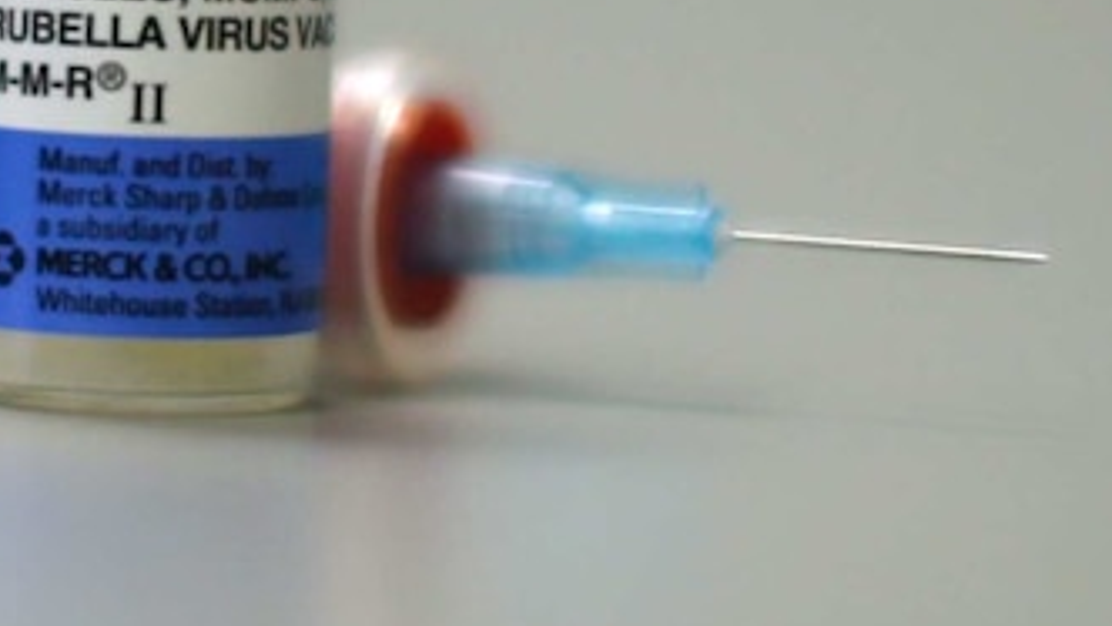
<question>Out of the needle tip and the point at column 916, row 266, which one is the farther away? Return JSON.</question>
<answer>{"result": "point at column 916, row 266"}</answer>
<question>So how far away from us is the blue and white label at column 139, row 88 in this picture? [mm] Return JSON.</question>
<answer>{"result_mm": 250}</answer>
<question>Is the gap between the camera and the point at column 423, row 259 smaller than 210 millimeters? Return JSON.</question>
<answer>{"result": false}</answer>
<question>How long would a straight line from the point at column 293, row 222 to the blue and white label at column 139, row 88 be? [mm] Return JSON.</question>
<answer>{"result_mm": 9}</answer>
<question>Is the point at column 296, row 95 nearer than 400 millimeters to the camera or not? Return JSON.</question>
<answer>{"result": true}</answer>
<question>Guess how far the point at column 293, row 222 is from the lens. [mm] Return JSON.</question>
<answer>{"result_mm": 252}</answer>
